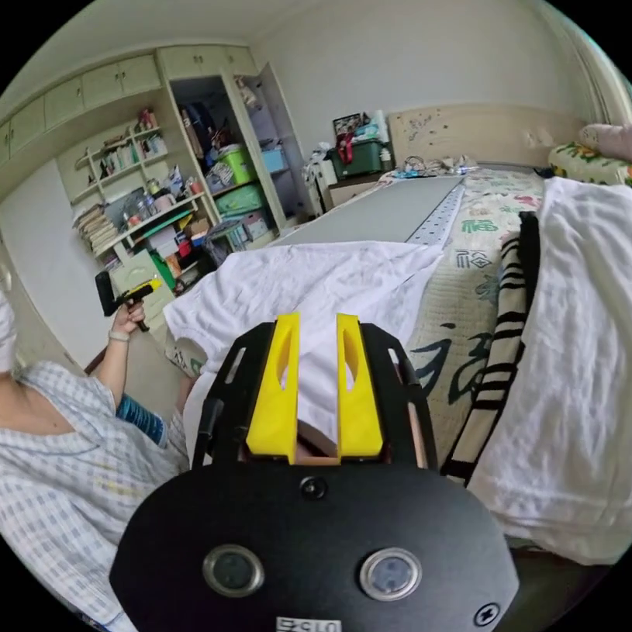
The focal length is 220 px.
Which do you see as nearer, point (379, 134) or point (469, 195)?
point (469, 195)

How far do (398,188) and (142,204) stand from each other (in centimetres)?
268.1

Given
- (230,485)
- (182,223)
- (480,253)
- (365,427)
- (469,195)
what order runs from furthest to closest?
1. (182,223)
2. (469,195)
3. (480,253)
4. (365,427)
5. (230,485)

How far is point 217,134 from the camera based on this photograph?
2405mm

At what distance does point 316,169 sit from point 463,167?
5.746ft

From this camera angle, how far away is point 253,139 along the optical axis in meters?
2.464

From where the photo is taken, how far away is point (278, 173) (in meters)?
3.207

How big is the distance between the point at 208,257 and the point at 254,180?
1.330 m

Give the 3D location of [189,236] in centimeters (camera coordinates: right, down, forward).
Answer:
(-169.8, -107.8, 254.4)

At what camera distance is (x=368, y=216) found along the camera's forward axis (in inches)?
33.93

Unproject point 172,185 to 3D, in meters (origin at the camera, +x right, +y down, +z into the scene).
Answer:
(-1.968, -1.798, 2.309)

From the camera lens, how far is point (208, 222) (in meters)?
2.575

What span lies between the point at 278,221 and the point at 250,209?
17.88 inches

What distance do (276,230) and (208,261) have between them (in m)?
1.192

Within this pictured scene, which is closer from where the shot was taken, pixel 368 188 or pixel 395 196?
pixel 395 196

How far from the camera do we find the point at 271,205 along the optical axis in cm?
289.1

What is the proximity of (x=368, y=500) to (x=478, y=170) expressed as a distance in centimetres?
262.0

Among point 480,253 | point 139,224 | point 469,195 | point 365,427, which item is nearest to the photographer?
point 365,427

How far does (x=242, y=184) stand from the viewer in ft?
9.009

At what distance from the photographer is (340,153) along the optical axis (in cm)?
229.2

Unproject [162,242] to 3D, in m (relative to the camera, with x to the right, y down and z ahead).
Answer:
(-1.999, -0.966, 2.345)

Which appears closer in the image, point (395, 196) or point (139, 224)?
point (395, 196)

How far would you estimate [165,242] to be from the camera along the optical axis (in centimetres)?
238.9
